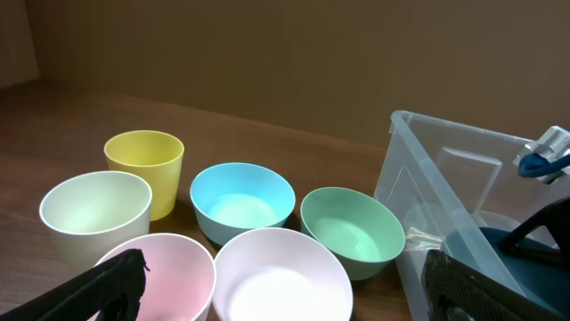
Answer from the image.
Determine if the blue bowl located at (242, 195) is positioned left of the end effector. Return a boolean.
true

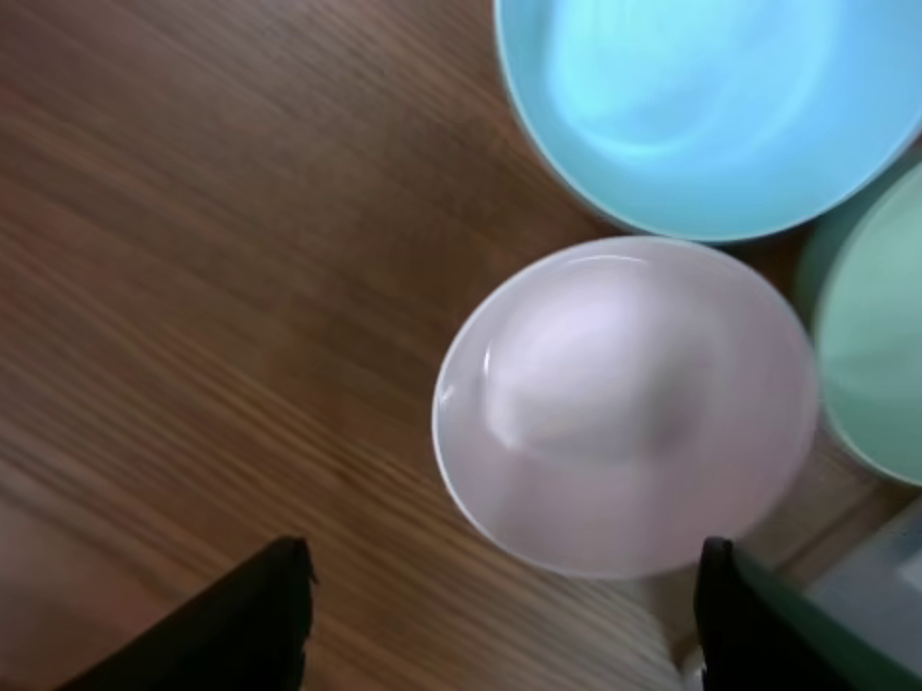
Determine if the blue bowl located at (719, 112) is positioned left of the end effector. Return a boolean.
false

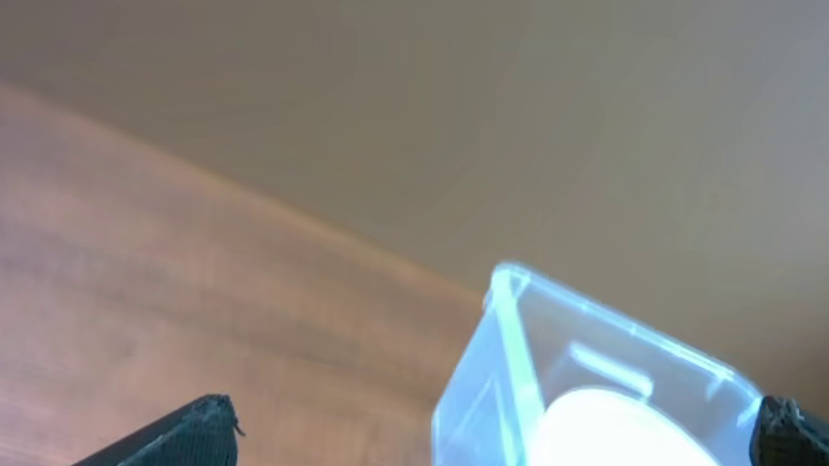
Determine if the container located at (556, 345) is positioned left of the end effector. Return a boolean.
false

